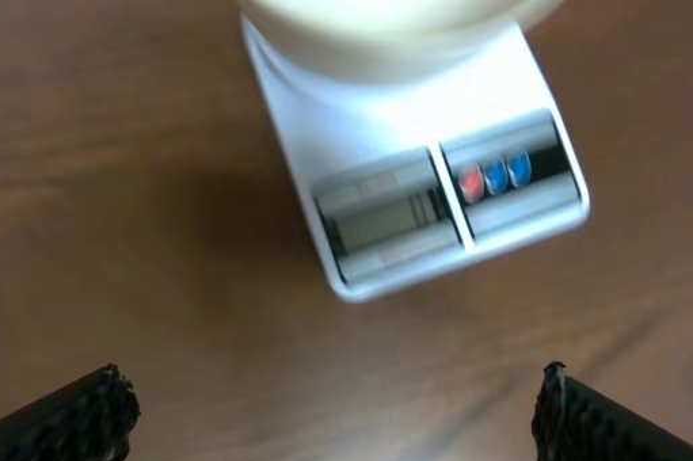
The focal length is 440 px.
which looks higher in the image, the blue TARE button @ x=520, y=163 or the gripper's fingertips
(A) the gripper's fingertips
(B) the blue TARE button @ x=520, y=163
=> B
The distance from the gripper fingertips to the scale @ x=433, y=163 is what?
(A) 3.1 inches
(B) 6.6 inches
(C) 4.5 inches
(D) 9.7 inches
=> B
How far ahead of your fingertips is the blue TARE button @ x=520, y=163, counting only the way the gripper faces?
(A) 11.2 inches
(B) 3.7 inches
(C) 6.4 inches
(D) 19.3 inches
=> C
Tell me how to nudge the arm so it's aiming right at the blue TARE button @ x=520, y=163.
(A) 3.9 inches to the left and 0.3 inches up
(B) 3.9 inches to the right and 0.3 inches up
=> B
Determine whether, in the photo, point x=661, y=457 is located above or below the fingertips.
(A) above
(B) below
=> B
